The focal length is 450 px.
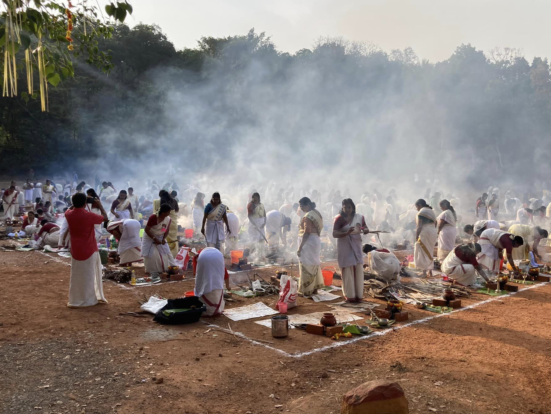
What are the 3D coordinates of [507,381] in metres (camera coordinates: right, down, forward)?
(2.35, 1.76, 4.45)

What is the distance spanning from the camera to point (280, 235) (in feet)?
43.8

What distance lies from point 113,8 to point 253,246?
31.9 feet

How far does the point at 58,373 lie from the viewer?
181 inches

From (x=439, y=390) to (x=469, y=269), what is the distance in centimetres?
510

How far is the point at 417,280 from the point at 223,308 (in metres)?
4.33

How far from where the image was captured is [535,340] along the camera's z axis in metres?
5.69

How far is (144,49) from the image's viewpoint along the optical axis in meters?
36.4

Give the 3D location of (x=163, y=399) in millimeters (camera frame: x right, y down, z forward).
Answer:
(-1011, 1729, 4073)

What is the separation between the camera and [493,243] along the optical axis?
9195 mm

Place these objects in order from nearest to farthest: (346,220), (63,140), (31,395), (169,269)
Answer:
(31,395), (346,220), (169,269), (63,140)

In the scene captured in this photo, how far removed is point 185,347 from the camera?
17.8 feet

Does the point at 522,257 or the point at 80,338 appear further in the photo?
the point at 522,257

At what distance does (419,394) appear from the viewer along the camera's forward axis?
4057 mm

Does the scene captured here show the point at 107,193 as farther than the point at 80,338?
Yes

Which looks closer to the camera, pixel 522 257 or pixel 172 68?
pixel 522 257

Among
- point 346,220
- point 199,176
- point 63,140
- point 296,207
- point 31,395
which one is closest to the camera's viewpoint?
point 31,395

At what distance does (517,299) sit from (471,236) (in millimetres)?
5798

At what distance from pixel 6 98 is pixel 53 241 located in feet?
86.2

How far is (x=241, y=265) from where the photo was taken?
34.1 ft

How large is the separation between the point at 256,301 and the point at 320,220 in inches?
73.5

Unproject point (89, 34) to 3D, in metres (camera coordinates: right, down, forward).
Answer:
(-2.32, -2.16, 5.65)

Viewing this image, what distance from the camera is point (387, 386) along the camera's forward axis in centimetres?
344
